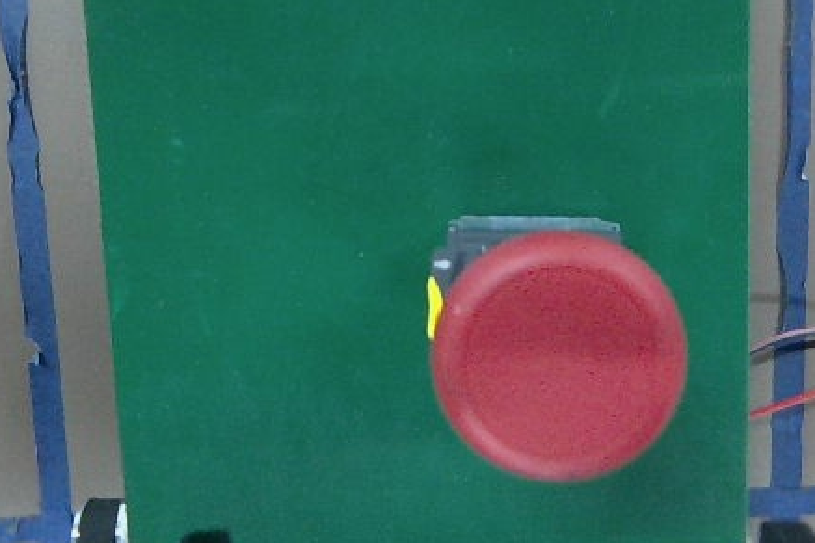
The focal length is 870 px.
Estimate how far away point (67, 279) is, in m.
0.272
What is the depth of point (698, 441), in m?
0.203
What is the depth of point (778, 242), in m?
0.271
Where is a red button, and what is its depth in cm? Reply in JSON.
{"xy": [561, 341], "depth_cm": 14.1}
